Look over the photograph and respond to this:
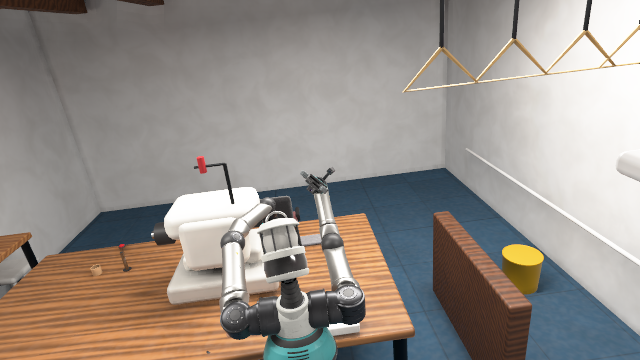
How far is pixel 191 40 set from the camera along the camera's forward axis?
454.6cm

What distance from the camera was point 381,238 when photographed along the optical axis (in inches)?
151.71

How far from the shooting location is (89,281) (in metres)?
2.363

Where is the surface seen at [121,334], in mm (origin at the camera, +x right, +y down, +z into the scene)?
(-996, 775, 1893)

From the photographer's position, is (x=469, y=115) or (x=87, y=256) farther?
(x=469, y=115)

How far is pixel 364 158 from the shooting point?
528.3 cm

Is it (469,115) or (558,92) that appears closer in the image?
(558,92)

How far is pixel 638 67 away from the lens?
220.4 centimetres

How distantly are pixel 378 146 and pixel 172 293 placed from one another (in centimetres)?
375.4

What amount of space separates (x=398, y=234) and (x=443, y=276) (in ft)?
3.915

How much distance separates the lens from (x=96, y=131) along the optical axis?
484.8 cm

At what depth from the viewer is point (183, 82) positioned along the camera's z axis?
471.5cm

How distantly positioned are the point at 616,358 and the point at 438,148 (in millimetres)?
3384

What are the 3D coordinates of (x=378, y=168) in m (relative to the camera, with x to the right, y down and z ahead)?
(0.830, -0.163, 5.356)

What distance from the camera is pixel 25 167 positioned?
12.944ft

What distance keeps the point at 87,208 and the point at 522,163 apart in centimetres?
516.7

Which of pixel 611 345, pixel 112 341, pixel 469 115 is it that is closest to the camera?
pixel 112 341

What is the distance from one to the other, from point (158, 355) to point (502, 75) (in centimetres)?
363.4

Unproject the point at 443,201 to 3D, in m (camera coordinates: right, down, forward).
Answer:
(1.462, 0.254, 4.465)

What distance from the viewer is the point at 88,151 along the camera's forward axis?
4.933 meters

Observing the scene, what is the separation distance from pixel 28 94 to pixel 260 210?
160.23 inches

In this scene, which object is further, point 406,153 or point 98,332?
point 406,153

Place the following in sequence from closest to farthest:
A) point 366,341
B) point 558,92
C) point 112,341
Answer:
point 366,341 → point 112,341 → point 558,92
